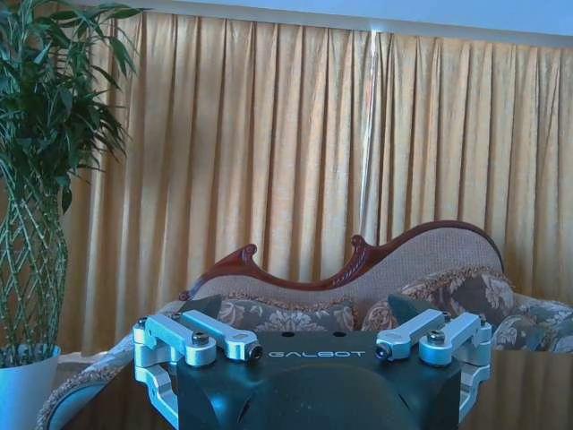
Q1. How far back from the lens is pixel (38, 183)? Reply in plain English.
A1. Its depth is about 1.61 m.

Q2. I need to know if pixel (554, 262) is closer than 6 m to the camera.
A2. Yep.

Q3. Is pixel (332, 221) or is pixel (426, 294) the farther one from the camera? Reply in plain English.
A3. pixel (332, 221)

